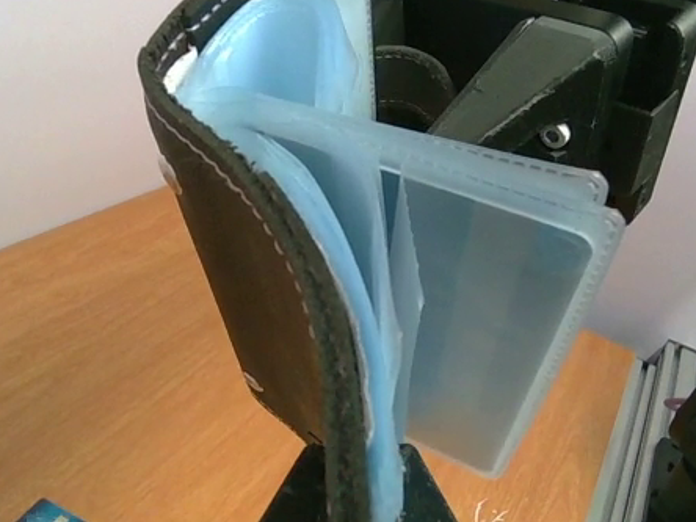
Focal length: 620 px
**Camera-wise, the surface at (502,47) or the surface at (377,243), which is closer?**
The surface at (377,243)

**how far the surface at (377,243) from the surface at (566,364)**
717 mm

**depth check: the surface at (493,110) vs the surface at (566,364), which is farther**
The surface at (566,364)

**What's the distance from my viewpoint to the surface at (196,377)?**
615 mm

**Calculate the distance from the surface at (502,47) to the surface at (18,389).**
563 mm

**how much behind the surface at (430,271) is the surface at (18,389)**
470 mm

